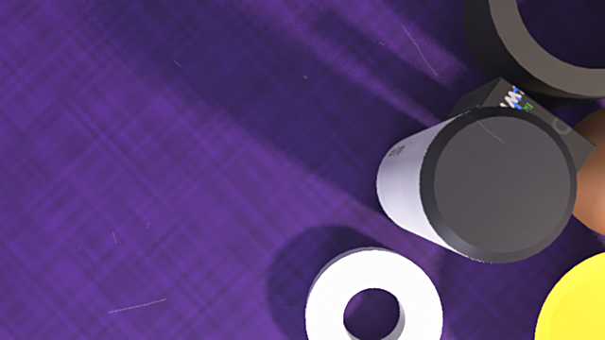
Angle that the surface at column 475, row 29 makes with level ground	90 degrees
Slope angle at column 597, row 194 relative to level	52 degrees
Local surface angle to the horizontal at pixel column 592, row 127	70 degrees
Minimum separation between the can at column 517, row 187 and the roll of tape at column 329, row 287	1.4 centimetres
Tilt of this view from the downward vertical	1 degree
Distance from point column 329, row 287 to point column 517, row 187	13.8 centimetres
